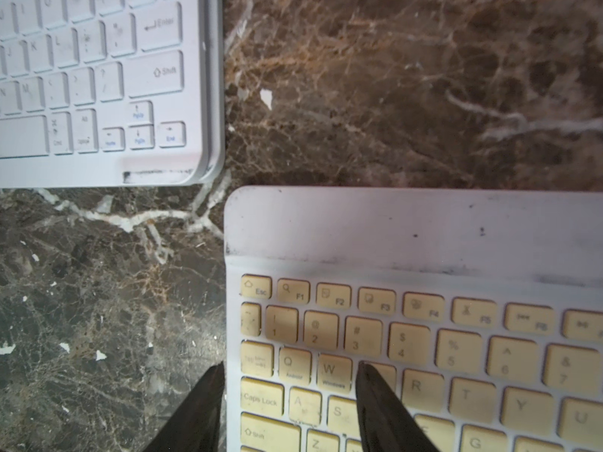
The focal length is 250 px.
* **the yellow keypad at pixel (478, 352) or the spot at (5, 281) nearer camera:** the yellow keypad at pixel (478, 352)
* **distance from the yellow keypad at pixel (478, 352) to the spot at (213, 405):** 0.093m
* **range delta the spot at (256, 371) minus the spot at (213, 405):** 0.034m
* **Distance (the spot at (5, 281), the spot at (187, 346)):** 0.138m
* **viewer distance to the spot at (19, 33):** 0.123m
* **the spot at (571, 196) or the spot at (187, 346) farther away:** the spot at (187, 346)
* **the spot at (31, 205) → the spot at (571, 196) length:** 0.255m
